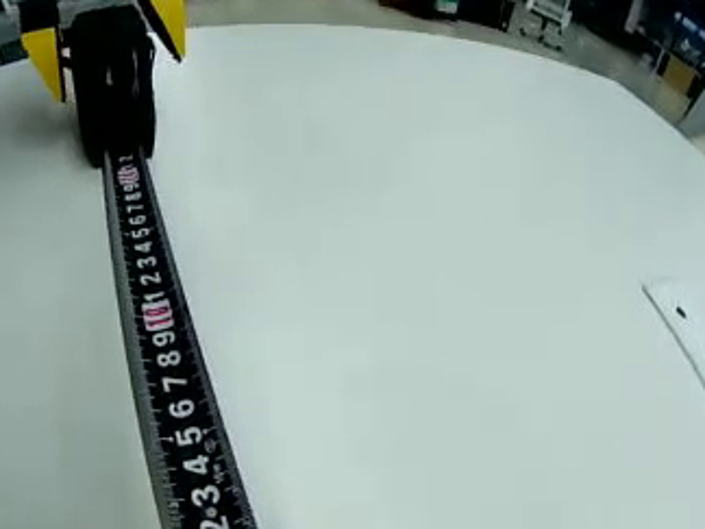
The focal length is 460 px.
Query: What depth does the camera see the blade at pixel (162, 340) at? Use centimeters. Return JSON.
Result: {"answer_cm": 14.4}
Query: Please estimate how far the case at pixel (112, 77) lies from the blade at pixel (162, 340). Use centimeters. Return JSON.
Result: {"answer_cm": 15.3}
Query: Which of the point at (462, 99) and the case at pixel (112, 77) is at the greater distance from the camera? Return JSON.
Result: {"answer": "point at (462, 99)"}
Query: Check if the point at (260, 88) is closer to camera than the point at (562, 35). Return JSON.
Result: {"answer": true}
